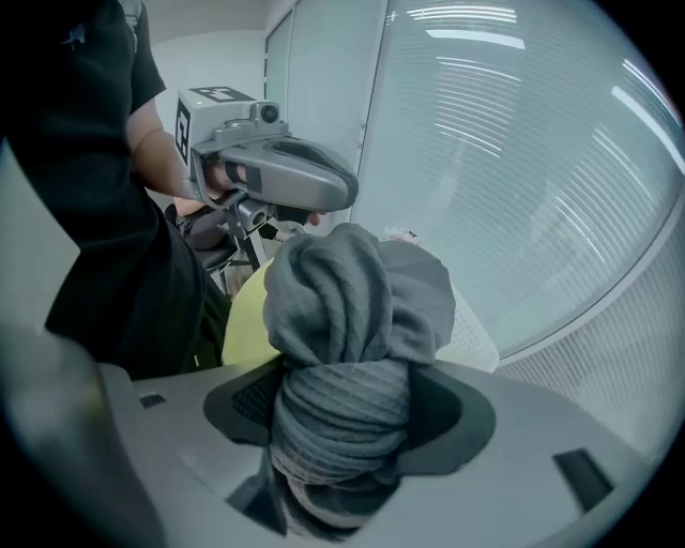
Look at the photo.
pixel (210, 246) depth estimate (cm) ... 94.5
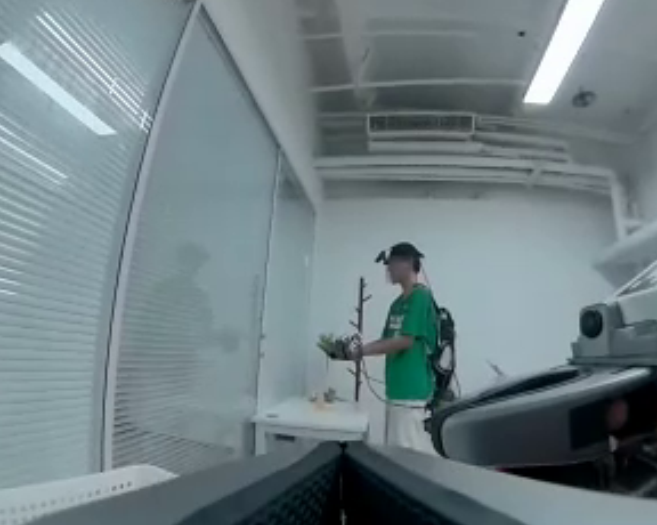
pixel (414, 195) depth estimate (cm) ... 319.3
